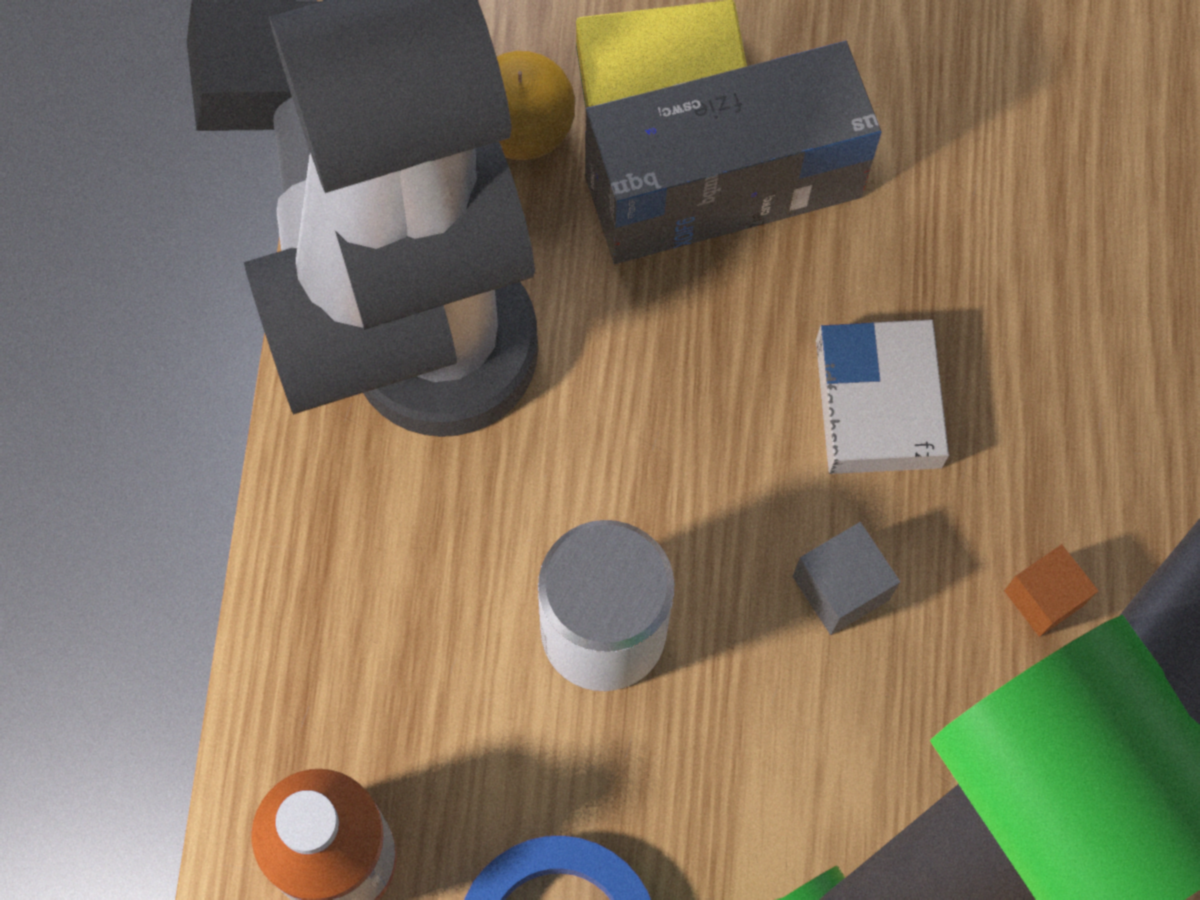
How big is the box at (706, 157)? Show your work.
Real size ≈ 18.1 cm
Edges: (589, 189), (873, 113)
Size in pixels = √((873 - 589)² + (189 - 113)²) = 294 px
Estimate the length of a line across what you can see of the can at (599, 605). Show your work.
Real size ≈ 7.1 cm
Edges: (539, 605), (671, 605)
Size in pixels = 671 - 539 = 132 px
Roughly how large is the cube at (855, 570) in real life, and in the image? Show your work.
Real size ≈ 5.1 cm
Edges: (809, 601), (881, 554)
Size in pixels = √((881 - 809)² + (601 - 554)²) = 86 px
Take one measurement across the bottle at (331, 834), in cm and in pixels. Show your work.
Real size ≈ 7.8 cm
Edges: (251, 834), (392, 834)
Size in pixels = 392 - 251 = 141 px
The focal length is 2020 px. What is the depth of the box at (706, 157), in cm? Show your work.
Depth = focal length × real size / size in pixels = 2020 × 18.1 / 294 = 124.4 cm
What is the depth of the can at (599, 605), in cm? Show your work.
Depth = focal length × real size / size in pixels = 2020 × 7.1 / 132 = 108.7 cm
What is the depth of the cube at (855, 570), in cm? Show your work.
Depth = focal length × real size / size in pixels = 2020 × 5.1 / 86 = 119.8 cm
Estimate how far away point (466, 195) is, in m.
1.036
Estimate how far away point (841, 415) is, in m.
1.216
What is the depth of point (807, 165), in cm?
122.0
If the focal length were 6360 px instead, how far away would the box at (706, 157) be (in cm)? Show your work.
Depth = focal length × real size / size in pixels = 6360 × 18.1 / 294 = 391.6 cm
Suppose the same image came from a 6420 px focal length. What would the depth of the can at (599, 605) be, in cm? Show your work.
Depth = focal length × real size / size in pixels = 6420 × 7.1 / 132 = 345.3 cm
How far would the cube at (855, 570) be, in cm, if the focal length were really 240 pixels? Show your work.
Depth = focal length × real size / size in pixels = 240 × 5.1 / 86 = 14.2 cm
